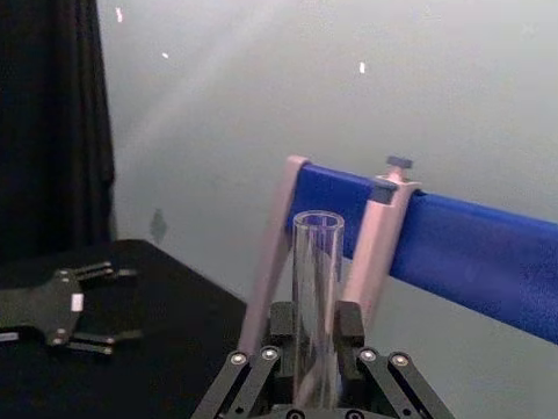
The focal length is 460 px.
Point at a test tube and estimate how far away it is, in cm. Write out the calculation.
Position in the image: (316, 374)
Opposite edges: (294, 309), (333, 310)
Apparent size = √((333 - 294)² + (310 - 309)²) = 39 px
True size ≈ 1.2 cm
Depth = focal length × true size / apparent size = 460 × 1.2 / 39 = 14.2 cm
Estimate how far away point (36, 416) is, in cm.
45.8
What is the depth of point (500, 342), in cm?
42.2
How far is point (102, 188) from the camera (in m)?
1.013
